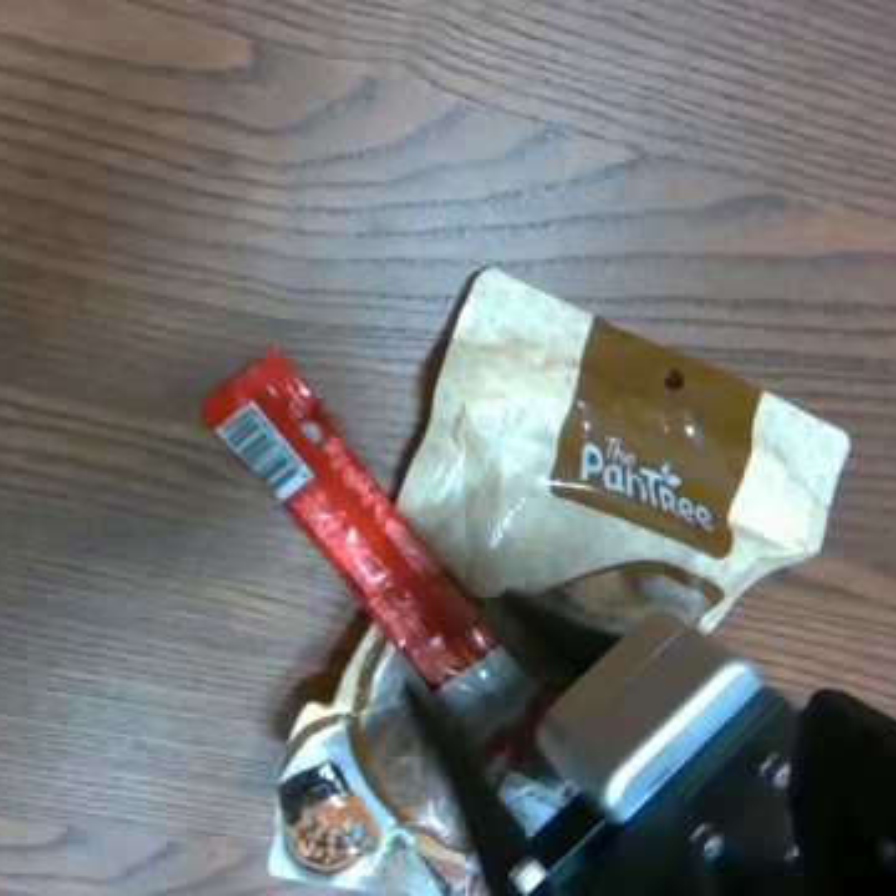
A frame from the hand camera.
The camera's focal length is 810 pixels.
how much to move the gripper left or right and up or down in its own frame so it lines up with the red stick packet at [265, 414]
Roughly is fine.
3 cm left, 4 cm down
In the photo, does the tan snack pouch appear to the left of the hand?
no
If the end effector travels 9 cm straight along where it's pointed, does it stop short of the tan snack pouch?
yes
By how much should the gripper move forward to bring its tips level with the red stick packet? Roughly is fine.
approximately 18 cm
